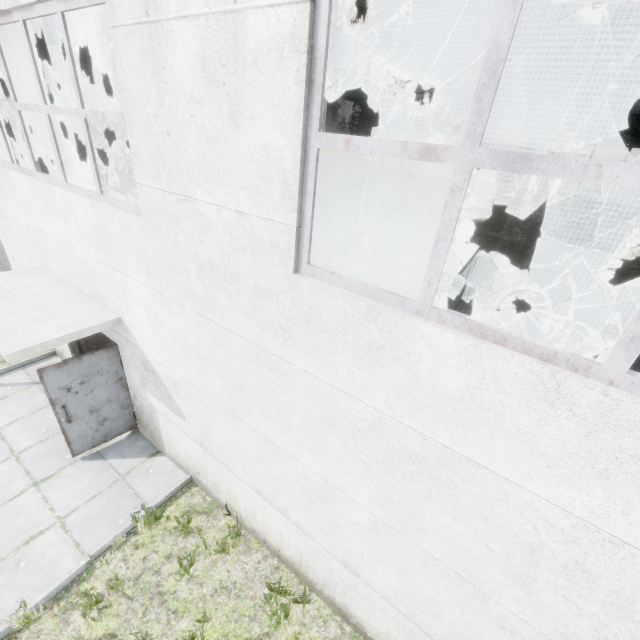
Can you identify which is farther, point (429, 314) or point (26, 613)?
point (26, 613)

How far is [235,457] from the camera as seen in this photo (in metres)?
4.77

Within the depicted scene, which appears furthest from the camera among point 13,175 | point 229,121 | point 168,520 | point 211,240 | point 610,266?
point 610,266

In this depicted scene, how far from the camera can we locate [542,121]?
13.5 meters

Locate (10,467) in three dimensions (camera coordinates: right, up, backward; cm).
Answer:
(-586, -279, -606)

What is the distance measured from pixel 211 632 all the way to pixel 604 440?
5343 mm

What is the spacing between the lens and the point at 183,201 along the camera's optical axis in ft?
11.0

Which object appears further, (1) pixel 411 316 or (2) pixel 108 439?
(2) pixel 108 439

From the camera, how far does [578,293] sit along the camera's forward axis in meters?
14.9

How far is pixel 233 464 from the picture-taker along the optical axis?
4.90 metres

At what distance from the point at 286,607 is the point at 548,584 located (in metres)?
3.59

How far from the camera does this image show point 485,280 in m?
16.9

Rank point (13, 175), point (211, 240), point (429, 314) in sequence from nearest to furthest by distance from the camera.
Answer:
point (429, 314), point (211, 240), point (13, 175)

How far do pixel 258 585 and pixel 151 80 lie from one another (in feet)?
21.6

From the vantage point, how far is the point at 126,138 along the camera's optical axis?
940 centimetres

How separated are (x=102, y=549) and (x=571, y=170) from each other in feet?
23.6

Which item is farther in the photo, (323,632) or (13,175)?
(13,175)

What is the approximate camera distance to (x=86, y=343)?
9.41m

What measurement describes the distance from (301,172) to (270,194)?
1.17ft

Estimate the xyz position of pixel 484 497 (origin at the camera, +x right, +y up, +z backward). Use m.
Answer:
(1.29, -1.39, -2.50)

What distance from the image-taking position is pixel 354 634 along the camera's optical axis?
4.48m

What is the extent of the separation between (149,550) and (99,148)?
993 cm

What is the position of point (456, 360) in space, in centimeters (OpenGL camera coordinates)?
(95, -28, -224)
